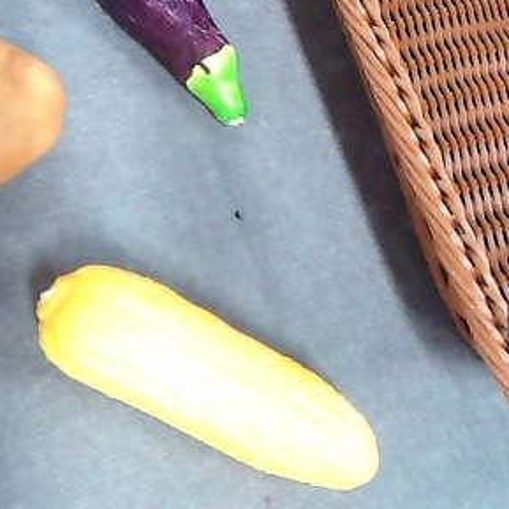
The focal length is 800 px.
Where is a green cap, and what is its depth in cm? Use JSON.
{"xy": [215, 81], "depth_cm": 33.9}
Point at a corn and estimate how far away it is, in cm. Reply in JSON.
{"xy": [120, 333], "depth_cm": 26.7}
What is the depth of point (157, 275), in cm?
32.0
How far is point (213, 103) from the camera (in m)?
0.343
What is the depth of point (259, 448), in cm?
27.7
